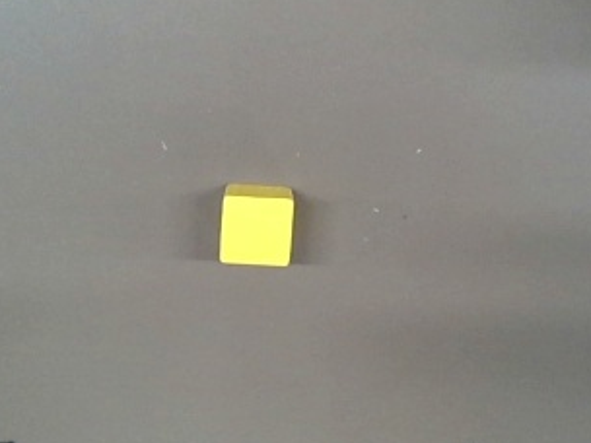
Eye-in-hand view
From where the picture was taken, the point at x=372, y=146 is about 22 inches away.
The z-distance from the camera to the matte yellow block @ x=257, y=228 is 21 inches.
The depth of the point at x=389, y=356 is 24 inches.
